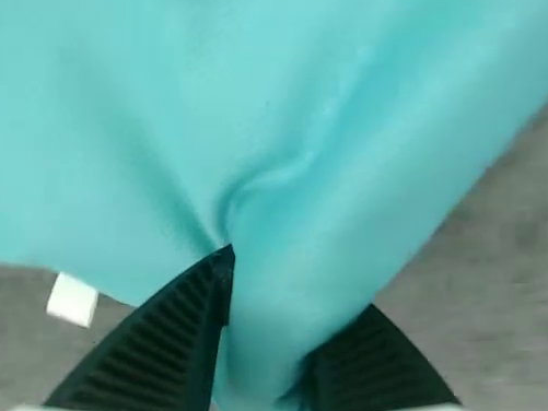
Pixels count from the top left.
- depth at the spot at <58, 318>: 18 cm.
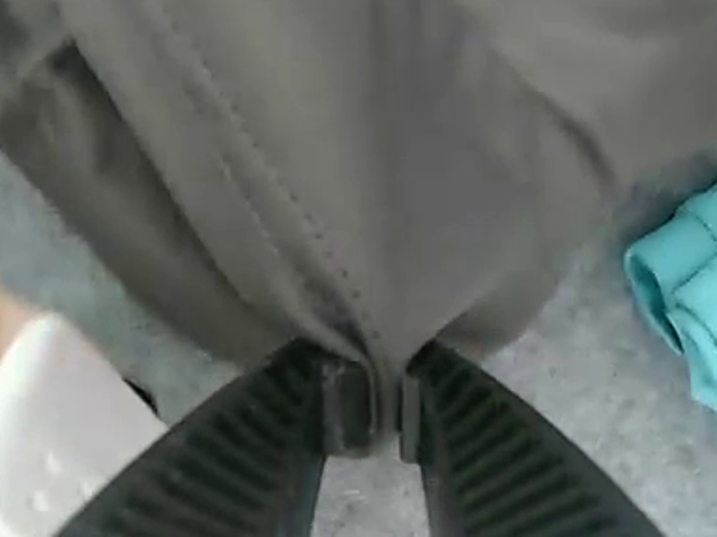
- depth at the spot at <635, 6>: 17 cm.
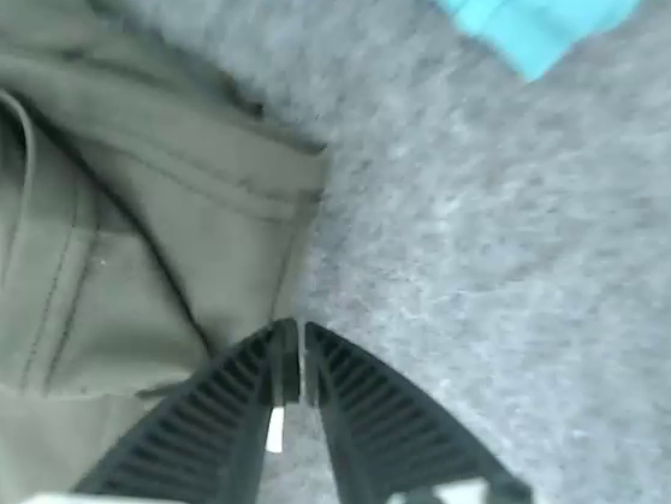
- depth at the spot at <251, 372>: 11 cm.
